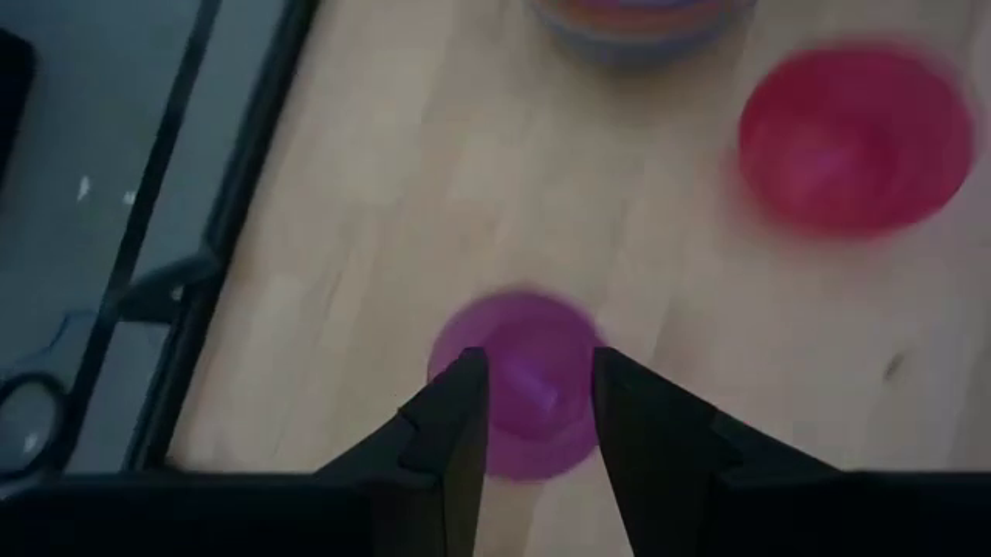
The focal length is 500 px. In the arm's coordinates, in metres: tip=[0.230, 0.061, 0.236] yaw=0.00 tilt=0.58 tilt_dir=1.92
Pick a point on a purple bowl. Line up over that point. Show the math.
Purple bowl: at (519, 387)
Spot straight below the gripper: (595, 378)
Error right in the picture ~ -0.054 m
Error up in the picture ~ -0.006 m
Picture right, in the arm's axes = (cos(yaw), sin(yaw)) = (cos(0.00), sin(0.00)) = (1.000, 0.000)
Picture up, in the arm's axes = (-sin(yaw), cos(yaw)) = (0.000, 1.000)
Move = error right * picture right + error up * picture up = -0.054 * (1.000, 0.000) + (-0.006) * (0.000, 1.000) = (-0.054, -0.006) m
Goal = tip + move = (0.230, 0.061) + (-0.054, -0.006) = (0.176, 0.055) m
Length of the move = sqrt((-0.054)**2 + (-0.006)**2) = 0.054 m
Lined up before moving (within 0.02 m)? 0.054 >= 0.02, so no
